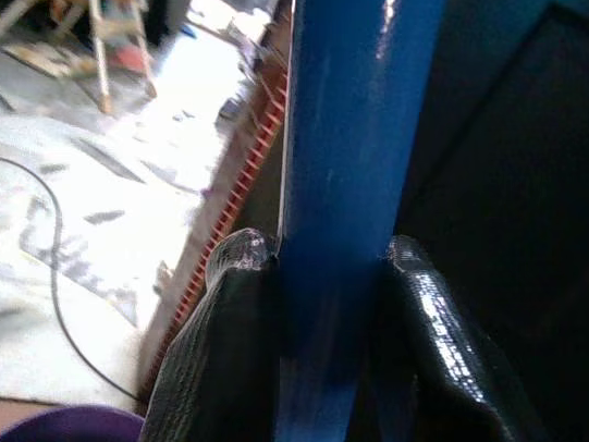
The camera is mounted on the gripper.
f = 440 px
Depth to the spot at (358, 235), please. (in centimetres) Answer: approx. 7.4 cm
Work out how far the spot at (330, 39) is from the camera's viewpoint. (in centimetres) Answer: approx. 6.4 cm
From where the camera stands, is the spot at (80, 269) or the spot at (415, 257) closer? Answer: the spot at (415, 257)
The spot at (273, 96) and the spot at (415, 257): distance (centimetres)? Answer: approx. 61.3 cm
